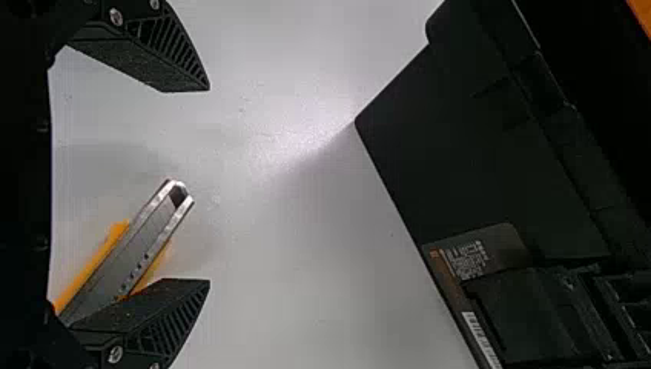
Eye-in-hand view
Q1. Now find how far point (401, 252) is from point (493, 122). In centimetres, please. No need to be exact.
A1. About 13cm apart.

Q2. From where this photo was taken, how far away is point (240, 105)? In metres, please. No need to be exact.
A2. Looks like 0.24m.

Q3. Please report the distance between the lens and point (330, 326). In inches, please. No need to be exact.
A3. 8in, roughly.

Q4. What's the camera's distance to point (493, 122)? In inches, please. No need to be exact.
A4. That's 7in.

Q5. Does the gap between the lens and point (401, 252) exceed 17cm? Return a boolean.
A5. True

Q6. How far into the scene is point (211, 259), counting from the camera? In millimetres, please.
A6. 194mm or so.

